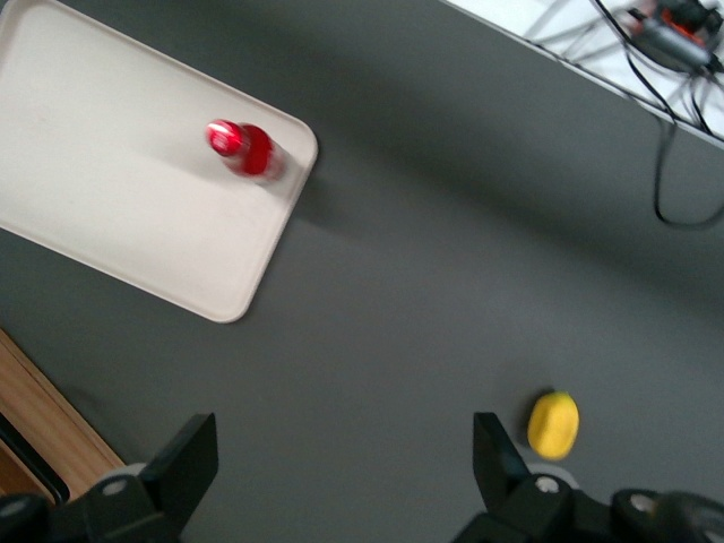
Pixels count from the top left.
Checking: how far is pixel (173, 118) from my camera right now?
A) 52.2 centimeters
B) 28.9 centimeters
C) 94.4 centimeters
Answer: A
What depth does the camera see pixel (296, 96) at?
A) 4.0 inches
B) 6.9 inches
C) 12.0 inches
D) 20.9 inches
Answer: D
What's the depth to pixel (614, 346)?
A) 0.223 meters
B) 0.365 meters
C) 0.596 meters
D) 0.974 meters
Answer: C
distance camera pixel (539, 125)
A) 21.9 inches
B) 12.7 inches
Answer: A
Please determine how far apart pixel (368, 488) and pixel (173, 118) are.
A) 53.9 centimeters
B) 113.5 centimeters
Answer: A
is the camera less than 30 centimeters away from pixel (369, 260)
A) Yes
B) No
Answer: B
